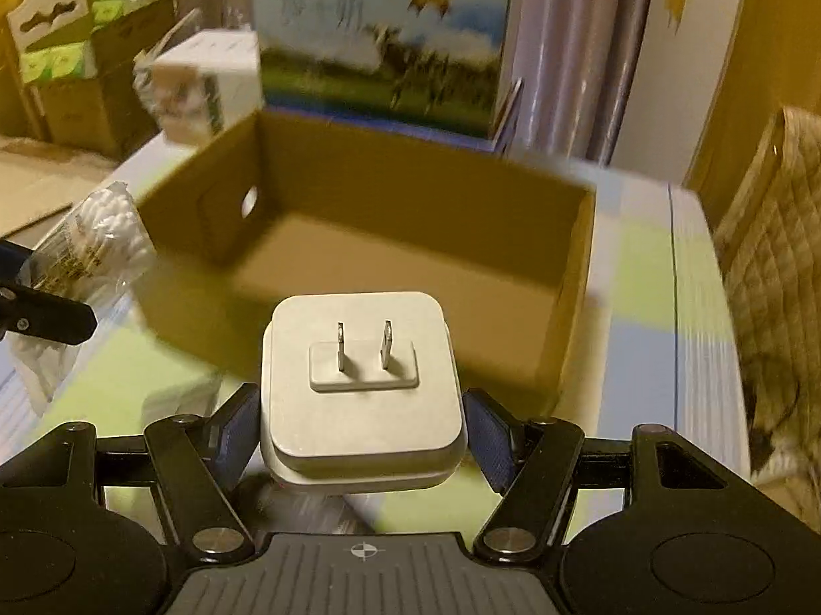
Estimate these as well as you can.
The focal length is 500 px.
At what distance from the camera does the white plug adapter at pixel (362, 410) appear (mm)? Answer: 115
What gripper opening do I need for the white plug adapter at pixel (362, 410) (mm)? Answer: 49
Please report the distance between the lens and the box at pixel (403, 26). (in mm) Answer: 455
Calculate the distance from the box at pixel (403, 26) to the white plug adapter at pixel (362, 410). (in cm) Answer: 44.5
